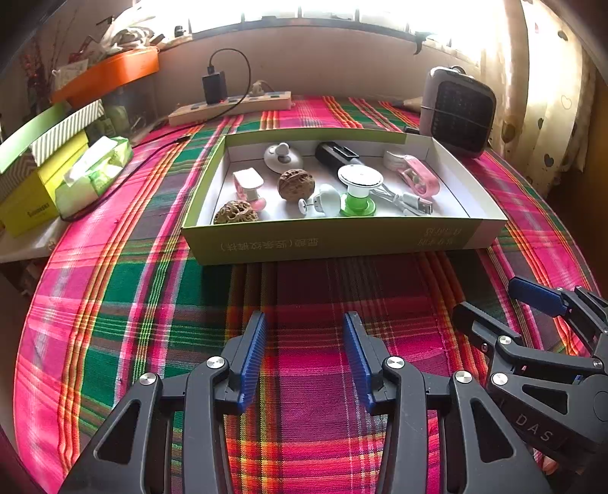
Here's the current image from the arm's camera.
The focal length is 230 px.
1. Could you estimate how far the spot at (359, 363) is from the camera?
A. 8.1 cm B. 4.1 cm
A
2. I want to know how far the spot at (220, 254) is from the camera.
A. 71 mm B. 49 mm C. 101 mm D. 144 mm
D
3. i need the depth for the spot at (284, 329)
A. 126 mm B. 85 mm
A
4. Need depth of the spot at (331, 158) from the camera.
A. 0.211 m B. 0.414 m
A
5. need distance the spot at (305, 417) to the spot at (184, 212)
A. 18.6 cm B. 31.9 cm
A
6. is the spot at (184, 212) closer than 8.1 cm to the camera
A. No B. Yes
A
